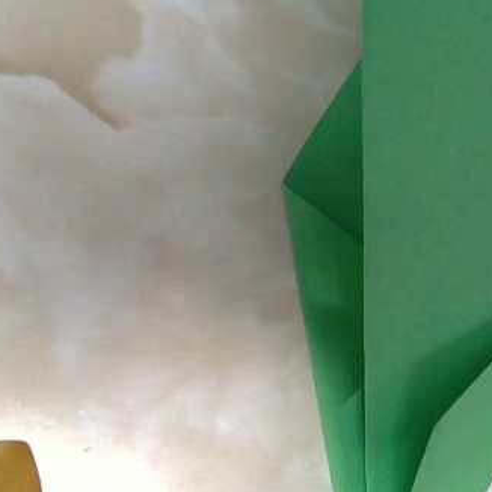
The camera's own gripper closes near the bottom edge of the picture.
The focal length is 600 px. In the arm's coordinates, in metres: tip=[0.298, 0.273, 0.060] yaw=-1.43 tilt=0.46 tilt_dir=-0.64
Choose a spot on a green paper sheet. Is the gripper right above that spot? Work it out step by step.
Green paper sheet: pixel (447, 181)
Where the gripper would land: (257, 365)
Gap right in the image ≈ 0.041 m
Gap up in the image ≈ 0.045 m
Image right, in the arm's axes = (cos(yaw), sin(yaw)) = (cos(-1.43), sin(-1.43)) = (0.140, -0.990)
Image up, in the arm's axes = (-sin(yaw), cos(yaw)) = (0.990, 0.140)
Move = gap right × image right + gap up × image up = 0.041 × (0.140, -0.990) + 0.045 × (0.990, 0.140) = (0.050, -0.034) m
Goal = tip + move = (0.298, 0.273) + (0.050, -0.034) = (0.348, 0.239) m
Length of the move = √(0.050² + (-0.034)²) = 0.060 m
Lined up (within 0.02 m)? 0.060 ≥ 0.02, so no
